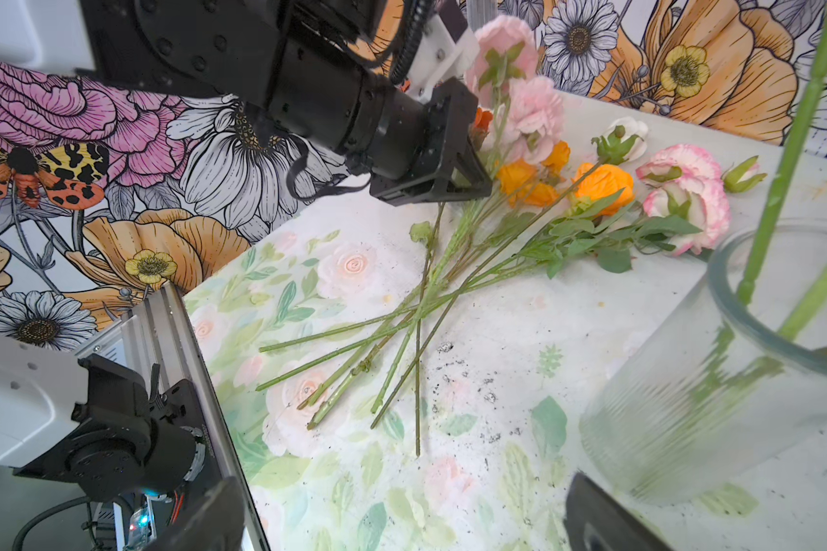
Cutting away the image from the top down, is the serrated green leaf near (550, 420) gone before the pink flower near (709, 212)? no
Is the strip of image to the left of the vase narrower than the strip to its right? no
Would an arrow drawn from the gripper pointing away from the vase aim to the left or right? left
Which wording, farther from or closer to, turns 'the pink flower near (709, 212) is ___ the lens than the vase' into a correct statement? farther from
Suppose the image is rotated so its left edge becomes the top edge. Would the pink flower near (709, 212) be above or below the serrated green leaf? below
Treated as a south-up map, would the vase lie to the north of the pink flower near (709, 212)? yes
